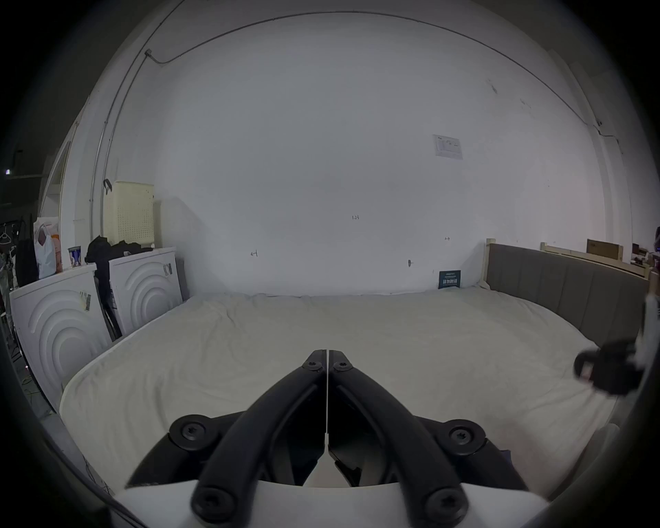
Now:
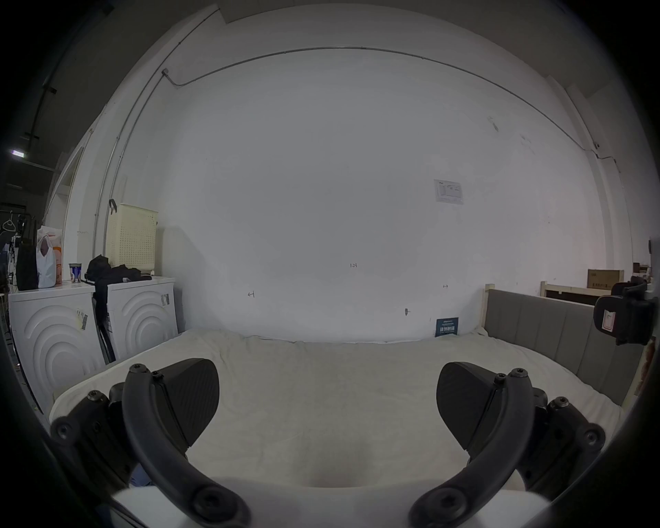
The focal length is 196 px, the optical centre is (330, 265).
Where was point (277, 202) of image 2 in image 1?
[275, 160]
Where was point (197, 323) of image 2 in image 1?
[201, 288]
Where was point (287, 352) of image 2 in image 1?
[293, 306]
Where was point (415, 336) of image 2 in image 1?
[419, 288]
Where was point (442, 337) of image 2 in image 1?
[445, 290]
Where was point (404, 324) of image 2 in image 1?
[407, 276]
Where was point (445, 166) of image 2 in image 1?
[444, 122]
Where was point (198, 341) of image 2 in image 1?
[204, 304]
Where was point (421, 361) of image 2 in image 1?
[426, 309]
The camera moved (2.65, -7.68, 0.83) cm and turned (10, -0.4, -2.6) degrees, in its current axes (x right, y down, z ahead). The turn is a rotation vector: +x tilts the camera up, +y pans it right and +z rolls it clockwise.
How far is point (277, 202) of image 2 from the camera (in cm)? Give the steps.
Match in image 1: (275, 160)
Lens distortion: too large to triangulate
Depth by eye ≈ 118.3 cm
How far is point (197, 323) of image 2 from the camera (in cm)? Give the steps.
Match in image 1: (201, 288)
Lens distortion: too large to triangulate
Depth by eye ≈ 121.5 cm
